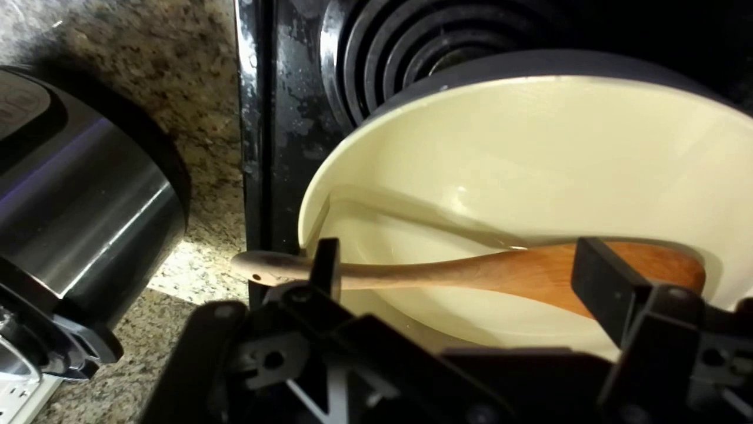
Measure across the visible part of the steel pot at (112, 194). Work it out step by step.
True span ≈ 26.7 cm
Opposite edges: (95, 80), (95, 370)
Span in the image = 370 - 80 = 290 px
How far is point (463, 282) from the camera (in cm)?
29.5
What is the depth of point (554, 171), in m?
0.25
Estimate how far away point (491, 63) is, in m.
0.19
